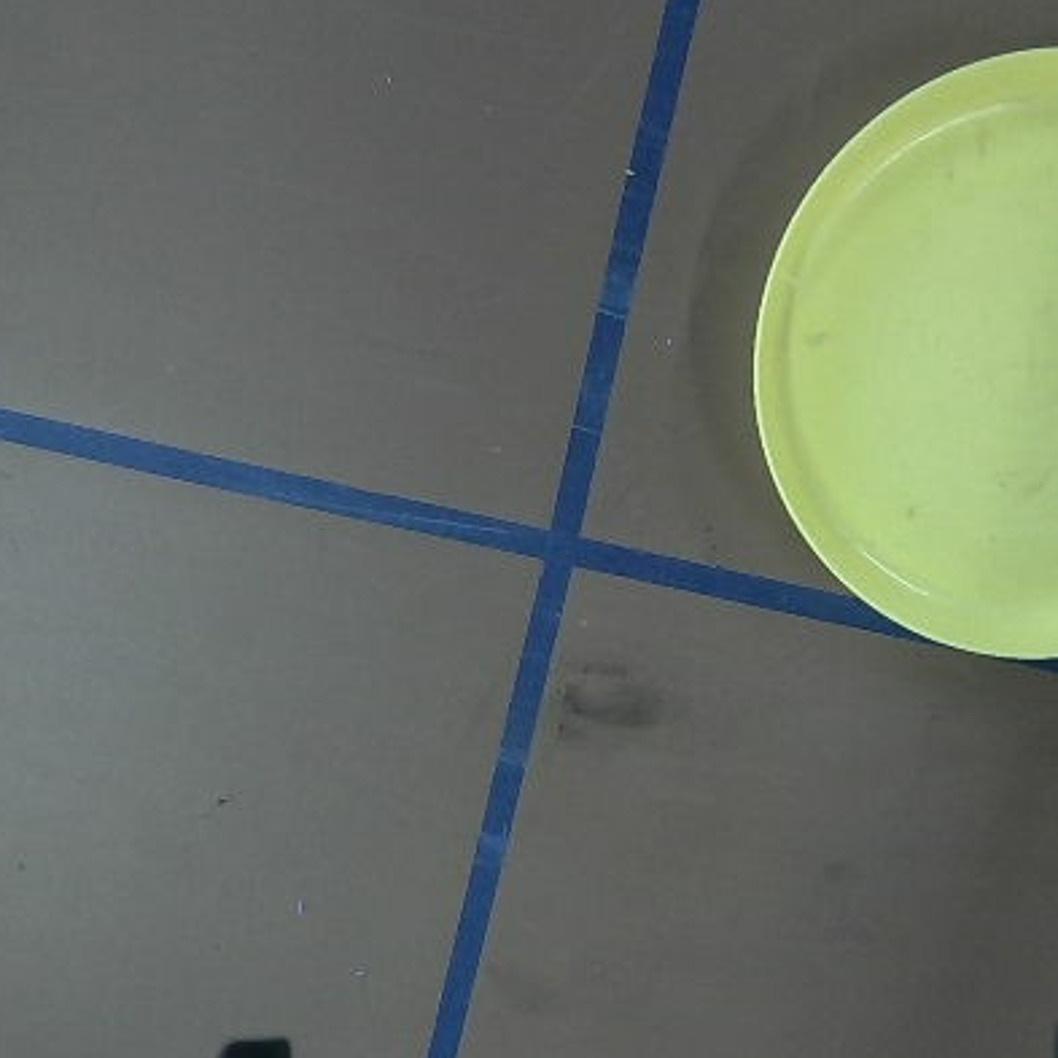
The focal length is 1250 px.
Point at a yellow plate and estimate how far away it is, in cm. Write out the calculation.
Location: (1053, 327)
Edges: (1051, 49), (1051, 655)
Span in pixels = 655 − 49 = 606 px
Real span ≈ 18.6 cm
Distance from the camera = focal length × real span / span in pixels = 1250 × 18.6 / 606 = 38.4 cm
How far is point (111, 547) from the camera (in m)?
0.407
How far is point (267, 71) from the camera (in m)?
0.382
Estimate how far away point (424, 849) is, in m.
0.427
